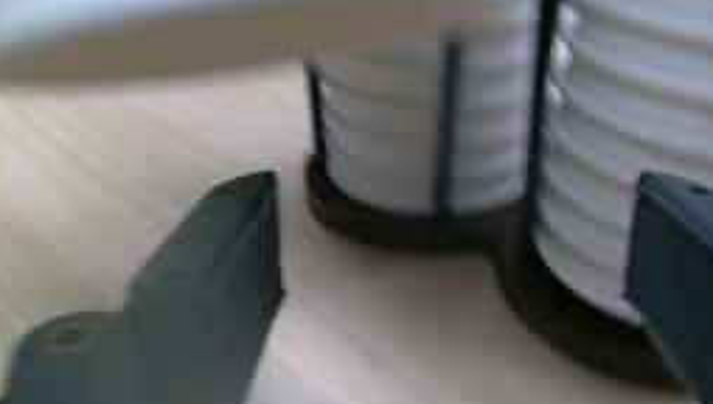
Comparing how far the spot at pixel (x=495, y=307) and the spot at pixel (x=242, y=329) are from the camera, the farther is the spot at pixel (x=495, y=307).
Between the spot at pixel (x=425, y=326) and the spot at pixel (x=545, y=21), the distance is 0.101 m.
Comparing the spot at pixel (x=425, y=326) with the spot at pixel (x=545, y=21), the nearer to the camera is the spot at pixel (x=545, y=21).
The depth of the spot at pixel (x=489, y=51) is 0.202 m.
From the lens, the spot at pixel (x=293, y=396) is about 0.176 m away.
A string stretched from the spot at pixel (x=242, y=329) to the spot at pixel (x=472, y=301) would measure 0.136 m.
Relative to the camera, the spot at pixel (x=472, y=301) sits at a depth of 0.208 m.
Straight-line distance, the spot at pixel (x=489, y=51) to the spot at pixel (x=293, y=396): 0.125 m.
